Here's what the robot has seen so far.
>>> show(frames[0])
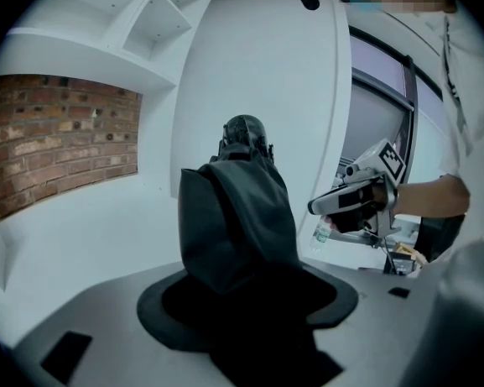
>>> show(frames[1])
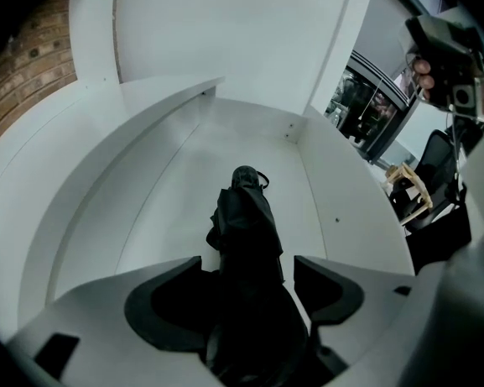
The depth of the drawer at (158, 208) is 6.4 inches.
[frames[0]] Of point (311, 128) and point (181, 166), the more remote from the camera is point (181, 166).
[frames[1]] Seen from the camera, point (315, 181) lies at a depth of 8.8 inches.
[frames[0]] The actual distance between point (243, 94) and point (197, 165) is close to 21.4 inches.
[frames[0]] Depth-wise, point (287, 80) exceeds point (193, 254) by 20.2 inches.
